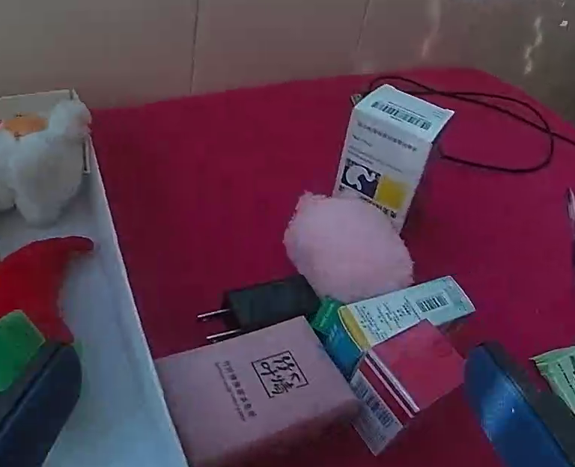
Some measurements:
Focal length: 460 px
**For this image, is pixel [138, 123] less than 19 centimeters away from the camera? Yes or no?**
No.

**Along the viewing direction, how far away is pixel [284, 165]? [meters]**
Approximately 0.34 meters.

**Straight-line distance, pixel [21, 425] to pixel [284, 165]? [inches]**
Approximately 11 inches.

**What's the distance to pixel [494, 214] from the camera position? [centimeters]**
Approximately 34 centimeters.

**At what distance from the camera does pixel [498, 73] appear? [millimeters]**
Approximately 684 millimeters.

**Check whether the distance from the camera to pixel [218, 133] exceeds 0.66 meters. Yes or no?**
No.

